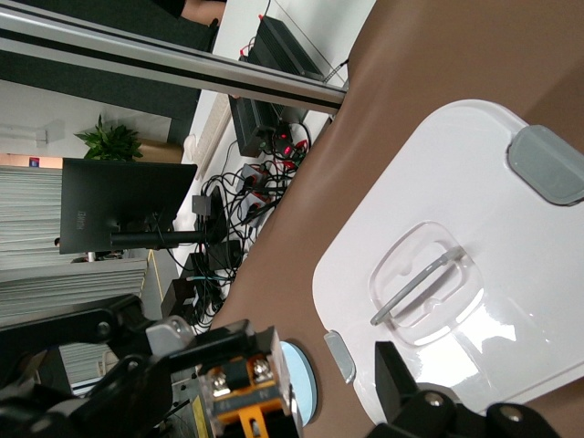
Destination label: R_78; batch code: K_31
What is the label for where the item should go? The destination label is R_78.
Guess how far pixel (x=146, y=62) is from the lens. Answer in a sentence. That's 17.4 inches.
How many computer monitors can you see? There is one monitor.
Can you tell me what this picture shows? A tilted view of a brown-covered table with a white plastic lid that has grey clips and a handle, next to a tangle of black cables, a monitor and parts of a robot gripper.
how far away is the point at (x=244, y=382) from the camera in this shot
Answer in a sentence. Its depth is about 6.3 inches.
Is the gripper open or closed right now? It looks open.
